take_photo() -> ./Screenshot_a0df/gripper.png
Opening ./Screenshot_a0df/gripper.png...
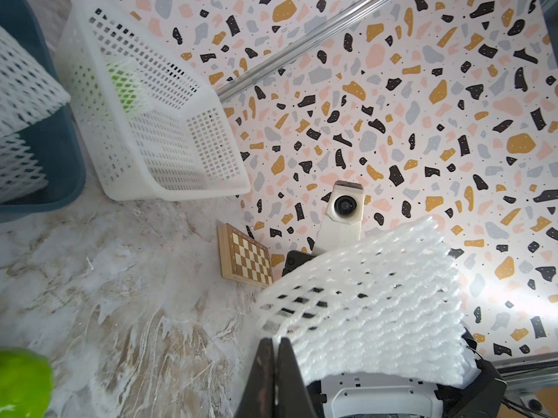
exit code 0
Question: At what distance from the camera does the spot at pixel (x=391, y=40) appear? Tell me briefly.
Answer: The spot at pixel (x=391, y=40) sits 69.0cm from the camera.

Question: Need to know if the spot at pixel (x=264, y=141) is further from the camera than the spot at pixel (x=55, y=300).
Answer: Yes

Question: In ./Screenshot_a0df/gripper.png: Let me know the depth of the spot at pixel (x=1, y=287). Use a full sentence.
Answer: Looking through the camera, the spot at pixel (x=1, y=287) is about 20.2cm away.

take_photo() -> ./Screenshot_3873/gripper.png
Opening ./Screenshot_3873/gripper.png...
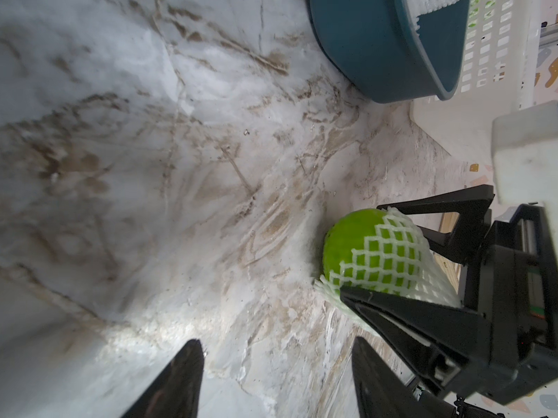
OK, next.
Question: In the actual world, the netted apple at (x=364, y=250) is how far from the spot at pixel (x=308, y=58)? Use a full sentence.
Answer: The vector from the netted apple at (x=364, y=250) to the spot at pixel (x=308, y=58) has a length of 13.7cm.

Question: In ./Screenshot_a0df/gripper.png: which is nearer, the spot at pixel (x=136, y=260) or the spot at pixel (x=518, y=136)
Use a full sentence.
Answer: Between the spot at pixel (x=136, y=260) and the spot at pixel (x=518, y=136), the lens is nearest to the spot at pixel (x=136, y=260).

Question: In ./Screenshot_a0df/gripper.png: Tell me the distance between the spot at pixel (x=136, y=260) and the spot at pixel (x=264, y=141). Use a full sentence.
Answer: The spot at pixel (x=136, y=260) and the spot at pixel (x=264, y=141) are 54.8cm apart.

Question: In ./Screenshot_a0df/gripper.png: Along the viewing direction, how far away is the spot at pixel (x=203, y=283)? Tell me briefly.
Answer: The camera depth at the spot at pixel (x=203, y=283) is 45.1cm.

